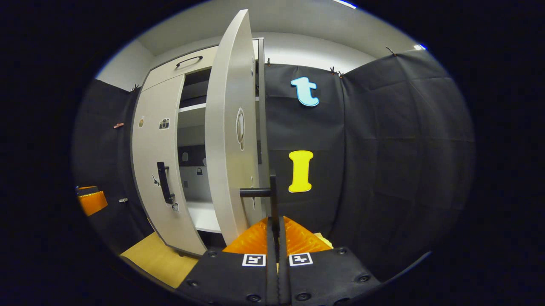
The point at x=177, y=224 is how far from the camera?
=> 12 in
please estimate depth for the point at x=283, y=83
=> 30 in
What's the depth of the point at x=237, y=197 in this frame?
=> 4 in
